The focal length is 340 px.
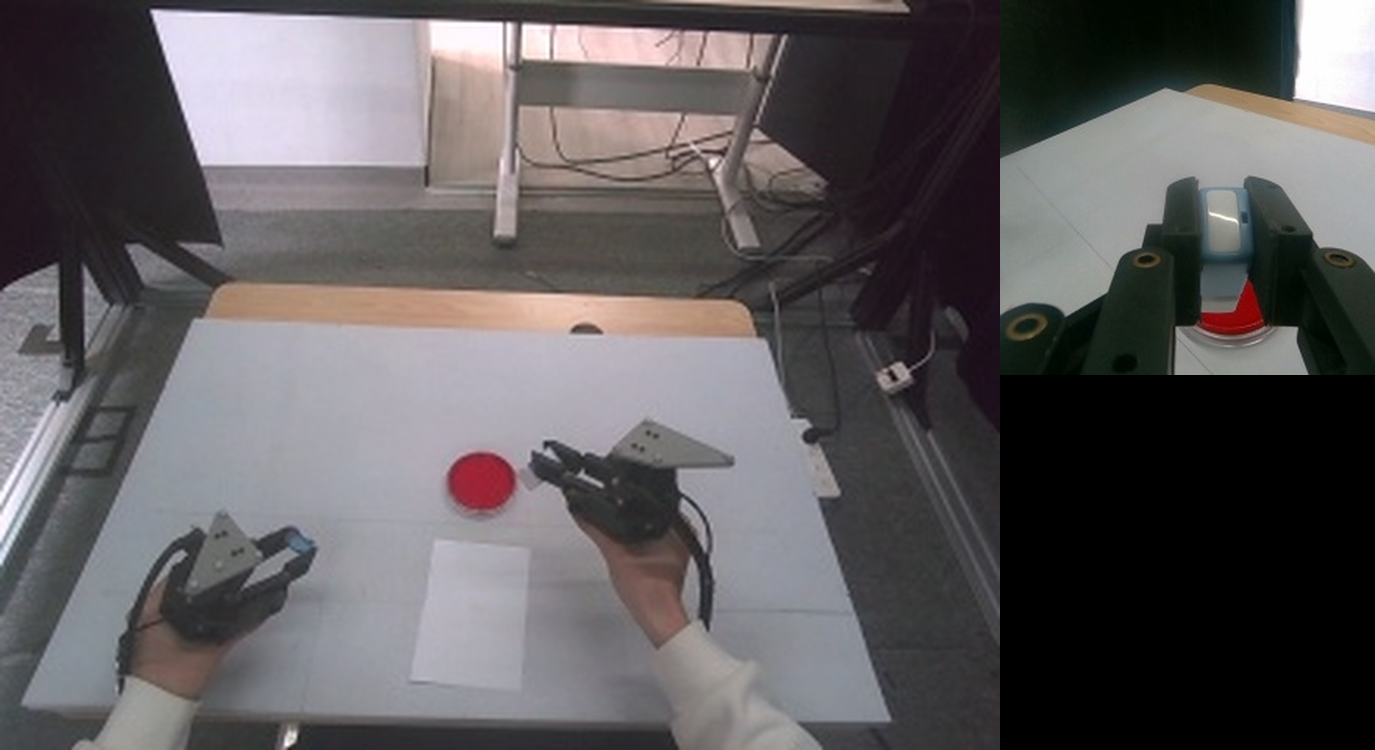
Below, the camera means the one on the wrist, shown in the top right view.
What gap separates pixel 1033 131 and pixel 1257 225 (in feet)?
4.149

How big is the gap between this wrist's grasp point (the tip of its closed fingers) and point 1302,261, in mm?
43

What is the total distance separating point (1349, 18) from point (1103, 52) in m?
1.013

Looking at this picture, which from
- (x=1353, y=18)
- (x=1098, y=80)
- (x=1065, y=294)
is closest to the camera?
(x=1065, y=294)

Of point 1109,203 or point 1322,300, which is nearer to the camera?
point 1322,300

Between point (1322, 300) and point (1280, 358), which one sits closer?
point (1322, 300)

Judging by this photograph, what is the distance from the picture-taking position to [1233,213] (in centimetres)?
9.0

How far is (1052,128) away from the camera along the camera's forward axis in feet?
4.042

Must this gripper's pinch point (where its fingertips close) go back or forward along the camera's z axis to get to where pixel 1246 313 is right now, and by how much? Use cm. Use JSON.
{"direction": "forward", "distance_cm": 10.4}

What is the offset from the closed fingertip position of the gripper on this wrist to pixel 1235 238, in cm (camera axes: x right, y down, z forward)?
(0.2, 0.7, -2.5)

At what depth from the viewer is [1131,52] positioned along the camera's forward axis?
128.0cm

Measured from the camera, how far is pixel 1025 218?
1.189 feet

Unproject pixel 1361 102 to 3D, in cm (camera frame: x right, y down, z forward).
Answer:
(80.0, -39.1, 154.1)

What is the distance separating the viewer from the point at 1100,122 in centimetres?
54.2

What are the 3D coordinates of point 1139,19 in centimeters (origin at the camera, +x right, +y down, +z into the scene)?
(-17.5, -62.0, 124.8)

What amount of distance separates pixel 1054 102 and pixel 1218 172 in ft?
3.285

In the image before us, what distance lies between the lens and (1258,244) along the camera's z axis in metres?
0.082

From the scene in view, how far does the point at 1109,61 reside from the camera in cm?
125.0

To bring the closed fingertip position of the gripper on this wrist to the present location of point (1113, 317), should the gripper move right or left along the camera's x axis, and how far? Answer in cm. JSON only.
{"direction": "left", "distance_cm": 2.2}

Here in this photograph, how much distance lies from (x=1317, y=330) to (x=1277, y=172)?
0.301m

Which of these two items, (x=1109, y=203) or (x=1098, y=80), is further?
(x=1098, y=80)

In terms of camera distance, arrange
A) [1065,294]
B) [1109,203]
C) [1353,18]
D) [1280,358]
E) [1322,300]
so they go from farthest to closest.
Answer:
[1353,18] → [1109,203] → [1065,294] → [1280,358] → [1322,300]

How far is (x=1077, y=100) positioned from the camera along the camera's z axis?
4.064ft

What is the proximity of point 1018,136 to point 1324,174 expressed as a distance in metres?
1.118

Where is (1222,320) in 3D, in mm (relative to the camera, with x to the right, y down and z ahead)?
(22, 84, 214)

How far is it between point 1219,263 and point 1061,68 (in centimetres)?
124.0

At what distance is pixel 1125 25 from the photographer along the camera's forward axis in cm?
122.9
